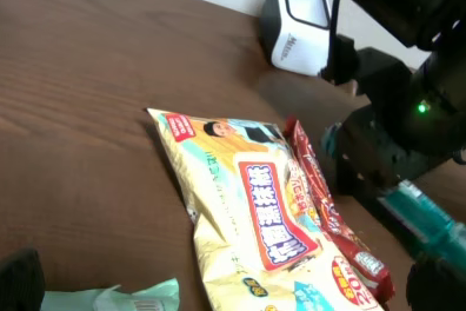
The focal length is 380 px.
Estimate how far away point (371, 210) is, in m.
0.374
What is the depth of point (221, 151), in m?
0.283
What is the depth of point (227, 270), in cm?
23.9
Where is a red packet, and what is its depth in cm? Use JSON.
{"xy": [368, 266], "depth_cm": 27.8}
